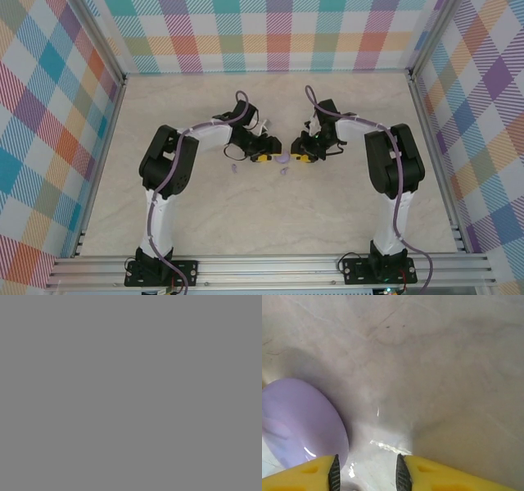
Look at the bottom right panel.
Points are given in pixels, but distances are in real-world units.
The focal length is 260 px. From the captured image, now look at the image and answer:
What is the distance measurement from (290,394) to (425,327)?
0.200 feet

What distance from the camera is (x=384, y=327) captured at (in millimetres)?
76

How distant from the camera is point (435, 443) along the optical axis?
0.288 feet

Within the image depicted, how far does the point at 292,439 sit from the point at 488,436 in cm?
6.9

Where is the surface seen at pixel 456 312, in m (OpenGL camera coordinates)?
(0.015, 0.019, -0.063)

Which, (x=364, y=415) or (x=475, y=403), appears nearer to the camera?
(x=475, y=403)

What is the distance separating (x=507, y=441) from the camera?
0.07 metres

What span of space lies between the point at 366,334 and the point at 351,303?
0.01 metres

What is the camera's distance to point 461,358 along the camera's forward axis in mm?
68

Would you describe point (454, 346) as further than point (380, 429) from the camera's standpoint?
No

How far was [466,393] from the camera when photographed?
2.86 inches

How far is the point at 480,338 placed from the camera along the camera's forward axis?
0.208ft

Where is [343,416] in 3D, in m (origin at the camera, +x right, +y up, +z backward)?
(-0.021, -0.010, -0.109)

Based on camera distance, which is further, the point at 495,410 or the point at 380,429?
the point at 380,429

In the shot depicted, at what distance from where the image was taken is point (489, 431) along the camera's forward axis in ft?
0.24

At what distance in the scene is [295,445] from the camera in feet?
0.33

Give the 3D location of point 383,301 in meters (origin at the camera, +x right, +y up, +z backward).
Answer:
(-0.003, 0.026, -0.072)

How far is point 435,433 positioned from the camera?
86 mm

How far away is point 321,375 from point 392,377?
1.41 inches

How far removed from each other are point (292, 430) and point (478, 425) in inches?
2.57

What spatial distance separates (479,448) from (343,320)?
0.06 meters
